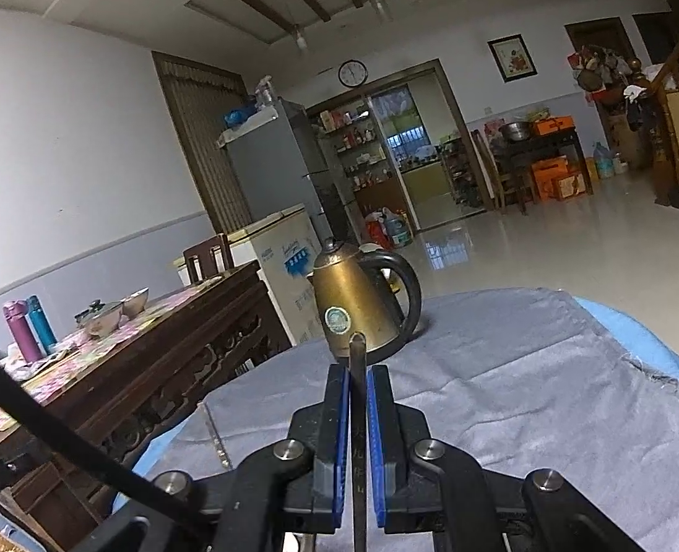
Query: I need to know which of the spot at pixel (288, 357) and the spot at pixel (195, 15) is farther from the camera.
Result: The spot at pixel (195, 15)
Query: In this photo, does the spot at pixel (204, 323) lie less than 1.9 meters from the point the shot was taken from? True or false?
Result: True
Query: Length of the straight line joining the spot at pixel (135, 130) and the spot at pixel (285, 26)? (in metres)
Result: ~2.12 meters
